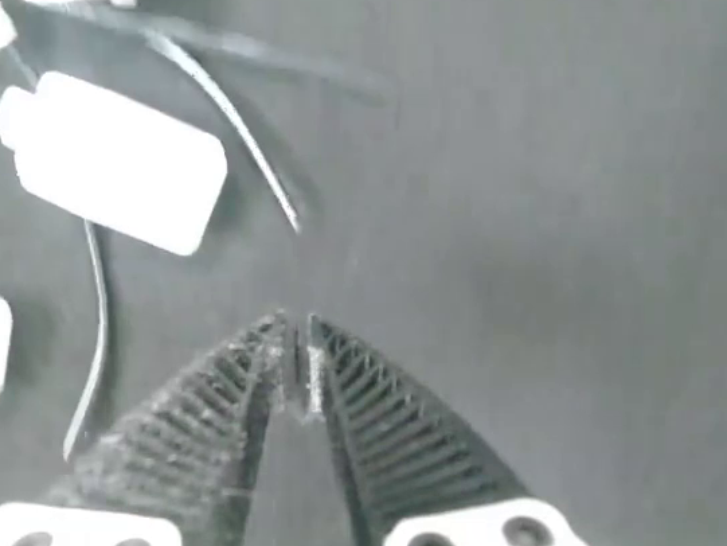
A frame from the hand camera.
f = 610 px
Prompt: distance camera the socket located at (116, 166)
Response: 16.5 cm

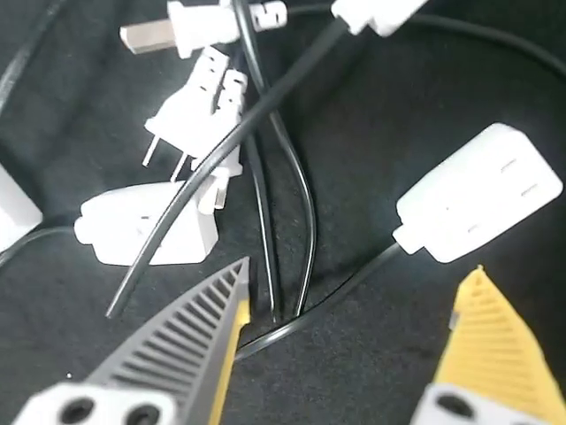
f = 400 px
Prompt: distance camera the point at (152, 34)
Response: 12.5 cm

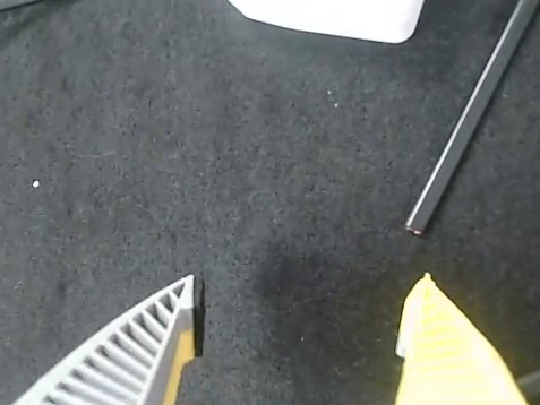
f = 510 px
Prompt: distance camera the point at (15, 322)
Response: 15.5 cm

